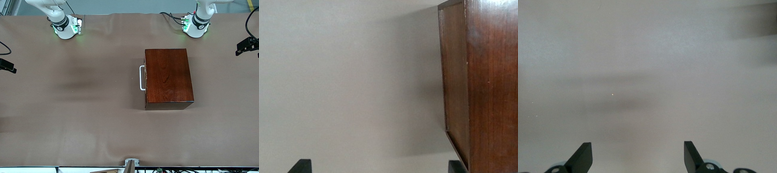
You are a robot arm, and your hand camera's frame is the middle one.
Relative to my fingertips, how far to the side is the box at (517, 78)? Round it.
Answer: With respect to the gripper tips, the lateral displacement of the box at (517, 78) is 23 cm to the right.
With 40 cm more along my pointing direction, would I still be short of the box at (517, 78)?
Answer: No
What's the image-vertical offset of the box at (517, 78) from the gripper's line in the wrist camera? Round it.
Answer: According to the wrist camera, the box at (517, 78) sits relative to the claw's center line at 5 cm up.
